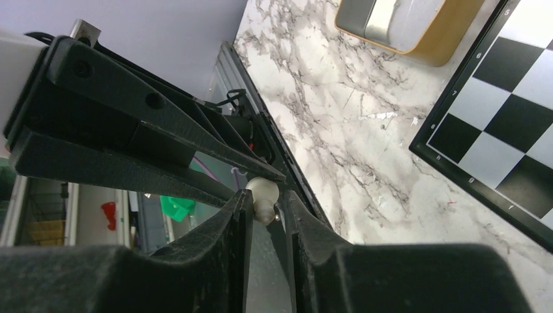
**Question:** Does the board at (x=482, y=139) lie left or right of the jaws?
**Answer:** Right

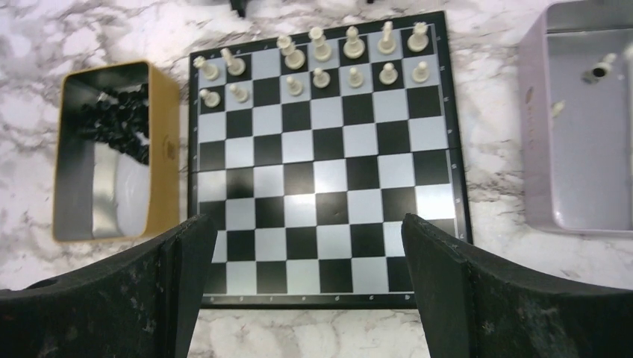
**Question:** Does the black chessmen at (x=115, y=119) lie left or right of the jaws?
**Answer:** Left

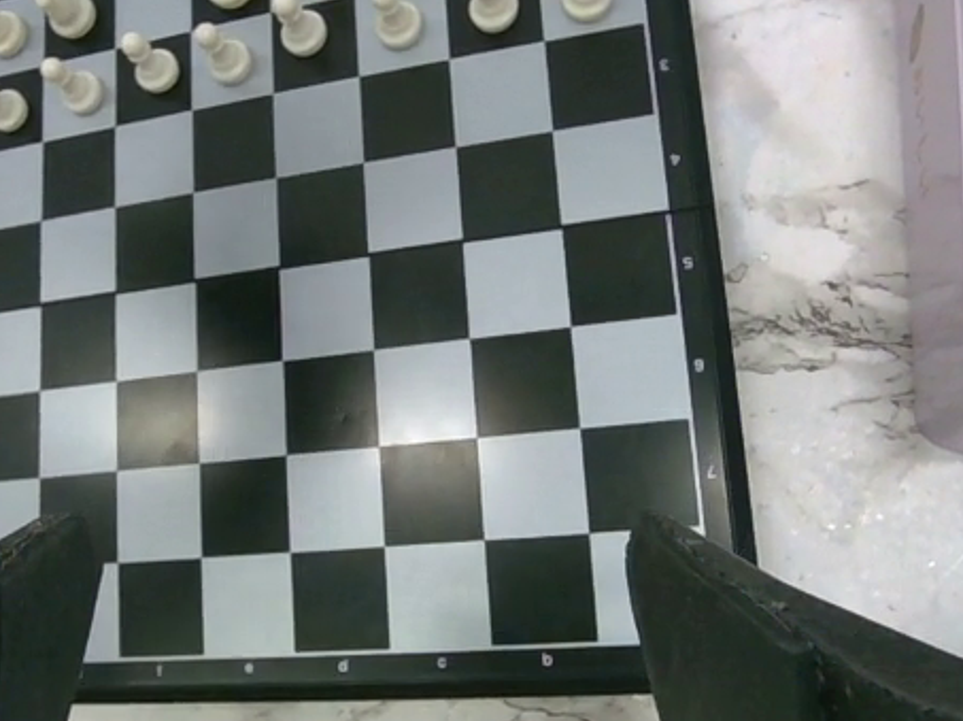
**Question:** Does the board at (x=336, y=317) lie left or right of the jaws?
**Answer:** Left

